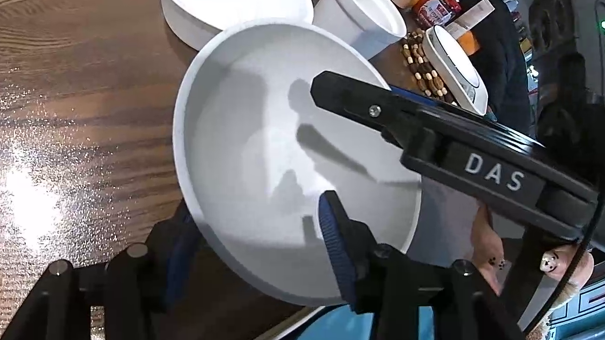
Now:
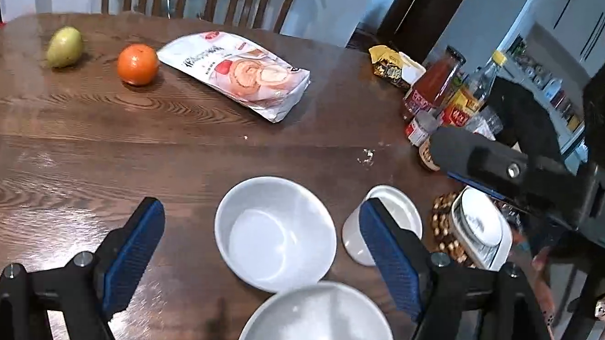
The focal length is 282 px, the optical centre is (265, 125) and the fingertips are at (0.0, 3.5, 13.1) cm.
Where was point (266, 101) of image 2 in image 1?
out of view
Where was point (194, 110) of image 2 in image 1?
out of view
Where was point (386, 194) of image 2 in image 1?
out of view
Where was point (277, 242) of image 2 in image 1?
[235, 0]
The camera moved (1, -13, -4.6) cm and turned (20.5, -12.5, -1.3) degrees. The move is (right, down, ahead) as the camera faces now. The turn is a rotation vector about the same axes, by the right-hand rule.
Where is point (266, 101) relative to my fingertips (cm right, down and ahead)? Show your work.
Same point in image 1: out of view, so can't triangulate
Depth ≈ 37.0 cm
Right of the camera = (x - centre x) × depth / focal length = (266 - 265) × 37.0 / 282 = 0.1 cm
Down from the camera = (y - centre y) × depth / focal length = (101 - 125) × 37.0 / 282 = -3.1 cm
From the fingertips = (right, down, depth) - fingertips = (0.1, -3.1, 37.0) - (0.0, 3.5, 13.1) = (0.1, -6.6, 23.9) cm
Between the fingers? no
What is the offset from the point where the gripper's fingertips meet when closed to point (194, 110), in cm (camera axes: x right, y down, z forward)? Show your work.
Same point in image 1: out of view, so can't triangulate
Depth ≈ 37.3 cm
Right of the camera ≈ -9.7 cm
Down from the camera ≈ -2.1 cm
From the fingertips = (right, down, depth) - fingertips = (-9.7, -2.1, 37.3) - (0.0, 3.5, 13.1) = (-9.7, -5.6, 24.2) cm
Between the fingers? no
